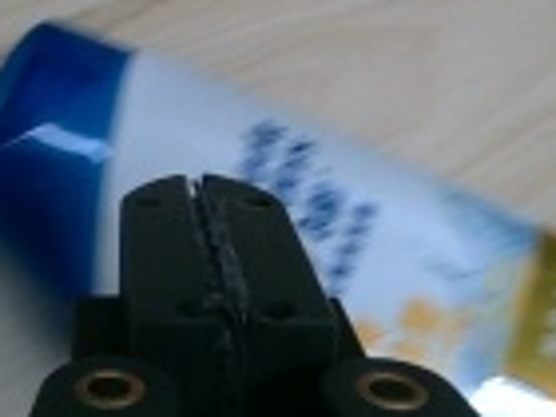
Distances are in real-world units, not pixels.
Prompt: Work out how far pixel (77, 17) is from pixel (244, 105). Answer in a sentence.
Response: Taking depth into account, pixel (77, 17) and pixel (244, 105) are 6 cm apart.

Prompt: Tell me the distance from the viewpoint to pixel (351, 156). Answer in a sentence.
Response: The z-distance from the camera to pixel (351, 156) is 16 cm.

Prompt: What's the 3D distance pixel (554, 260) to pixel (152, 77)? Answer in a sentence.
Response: A straight line from pixel (554, 260) to pixel (152, 77) would be 8 cm long.

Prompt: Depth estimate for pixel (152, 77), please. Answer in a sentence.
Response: The estimated depth of pixel (152, 77) from the camera is 16 cm.

